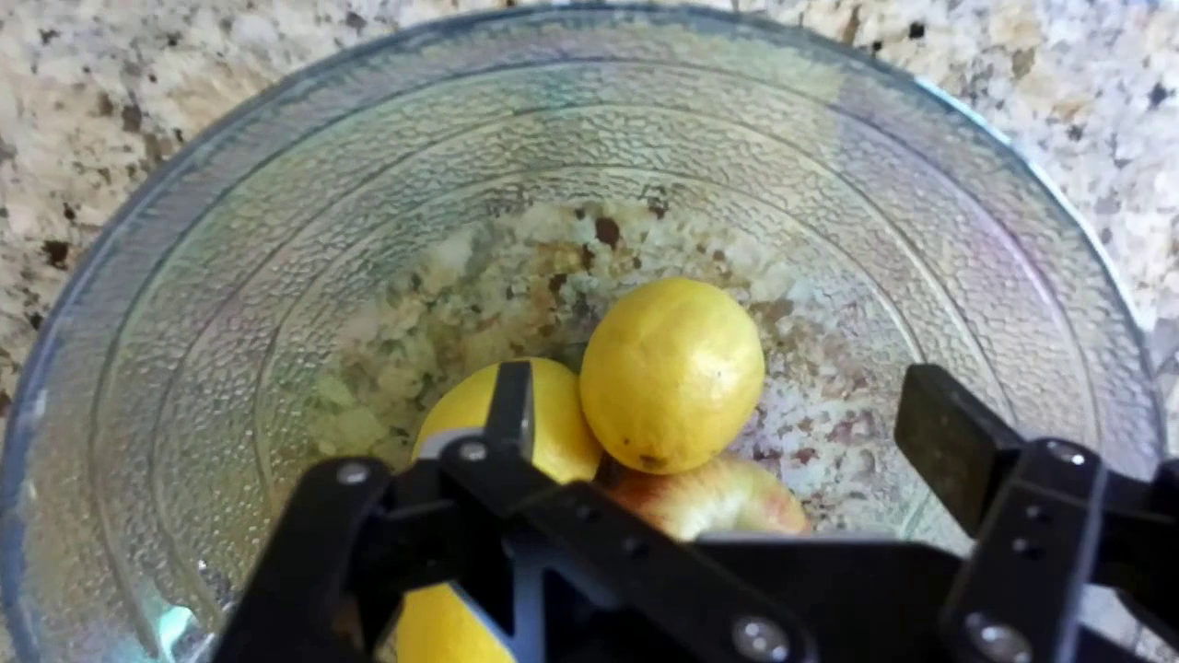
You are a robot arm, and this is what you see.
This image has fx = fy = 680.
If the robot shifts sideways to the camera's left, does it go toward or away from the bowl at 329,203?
toward
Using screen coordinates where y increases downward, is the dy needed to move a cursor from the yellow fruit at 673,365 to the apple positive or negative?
positive
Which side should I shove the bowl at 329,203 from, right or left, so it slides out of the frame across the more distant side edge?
left
